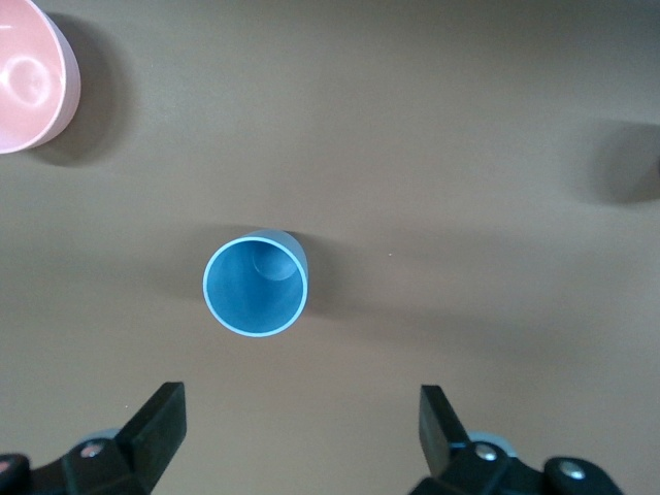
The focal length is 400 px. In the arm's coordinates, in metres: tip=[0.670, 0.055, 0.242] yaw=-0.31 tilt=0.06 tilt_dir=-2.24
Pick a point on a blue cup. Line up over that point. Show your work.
Blue cup: at (255, 277)
Going straight down, the gripper lands at: (324, 266)
Offset right in the picture ~ -0.068 m
Offset up in the picture ~ -0.007 m
Picture right, in the arm's axes = (cos(yaw), sin(yaw)) = (cos(-0.31), sin(-0.31)) = (0.952, -0.305)
Picture up, in the arm's axes = (-sin(yaw), cos(yaw)) = (0.305, 0.952)
Move = offset right * picture right + offset up * picture up = -0.068 * (0.952, -0.305) + (-0.007) * (0.305, 0.952) = (-0.067, 0.014) m
Goal = tip + move = (0.670, 0.055) + (-0.067, 0.014) = (0.603, 0.069) m
Length of the move = sqrt((-0.067)**2 + 0.014**2) = 0.068 m
Lined up to begin with (within 0.02 m)? 0.068 >= 0.02, so no
